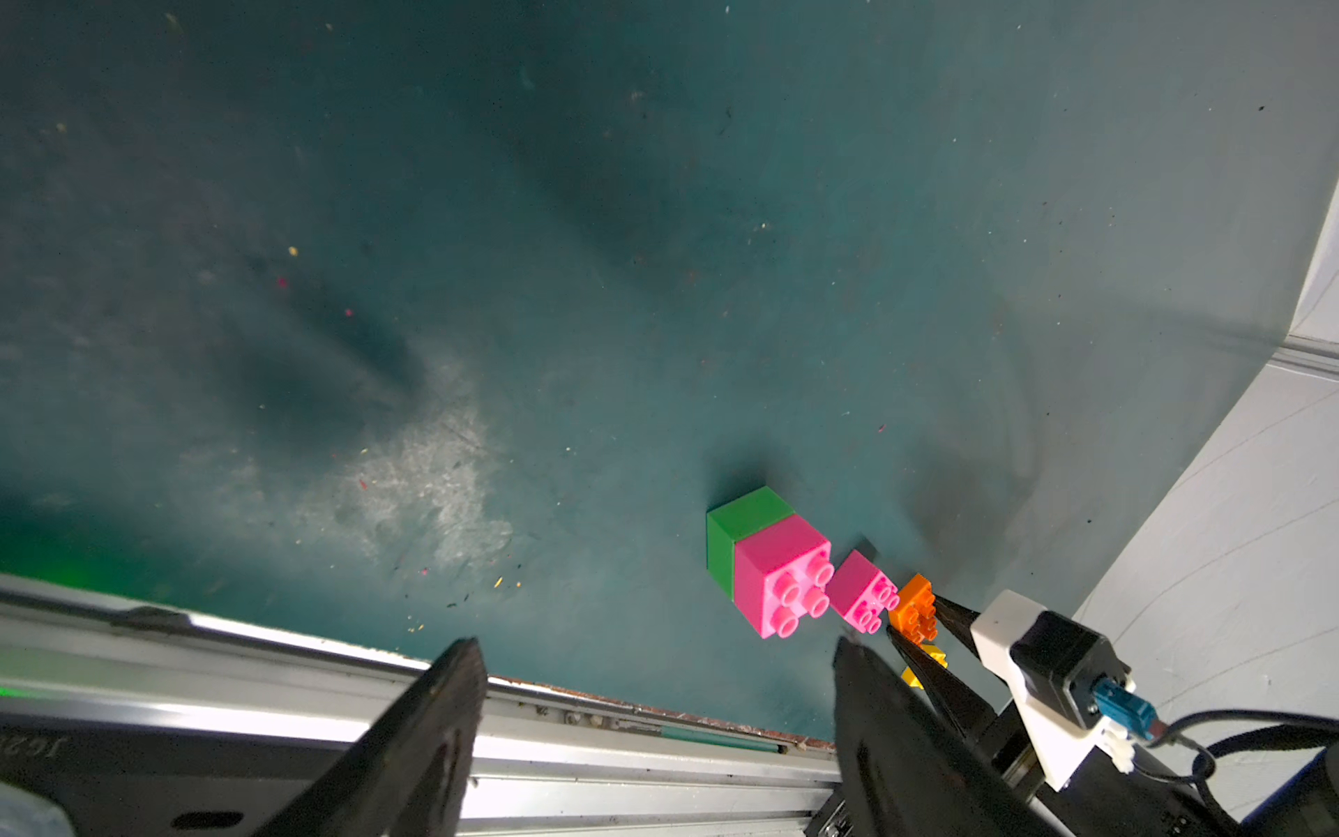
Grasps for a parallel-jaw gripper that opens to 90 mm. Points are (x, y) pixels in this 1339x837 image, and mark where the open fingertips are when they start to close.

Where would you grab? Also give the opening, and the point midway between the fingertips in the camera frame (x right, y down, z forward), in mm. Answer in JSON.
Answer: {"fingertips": [[671, 608], [827, 485]], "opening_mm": 84, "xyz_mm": [38, 54, 195]}

